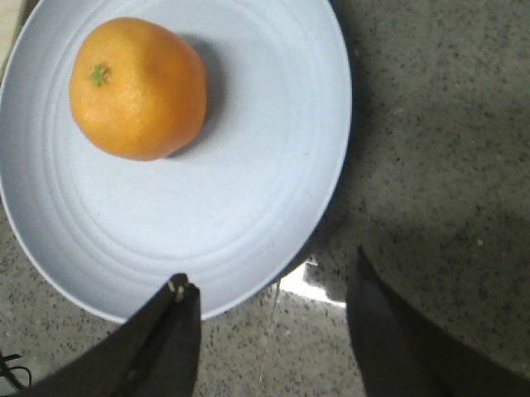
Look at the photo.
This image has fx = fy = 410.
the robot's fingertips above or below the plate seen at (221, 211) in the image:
below
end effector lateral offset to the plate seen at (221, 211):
3 centimetres left
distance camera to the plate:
24 centimetres
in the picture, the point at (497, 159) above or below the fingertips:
above
